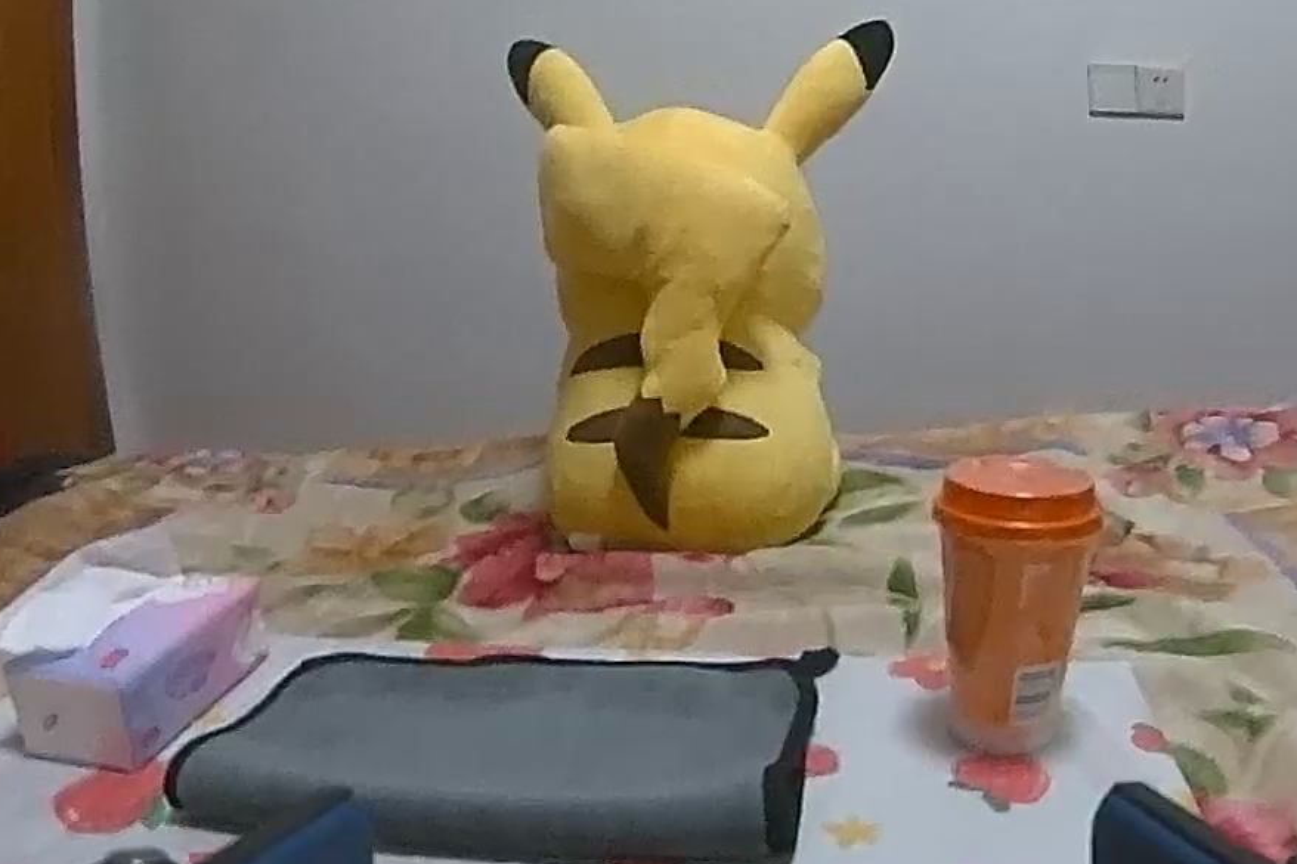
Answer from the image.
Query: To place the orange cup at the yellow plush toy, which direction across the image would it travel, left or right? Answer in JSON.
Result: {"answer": "left"}
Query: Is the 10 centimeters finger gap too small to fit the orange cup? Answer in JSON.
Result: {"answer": false}
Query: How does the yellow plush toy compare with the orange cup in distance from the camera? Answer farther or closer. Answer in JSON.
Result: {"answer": "farther"}
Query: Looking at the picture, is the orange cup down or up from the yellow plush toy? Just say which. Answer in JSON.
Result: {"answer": "down"}
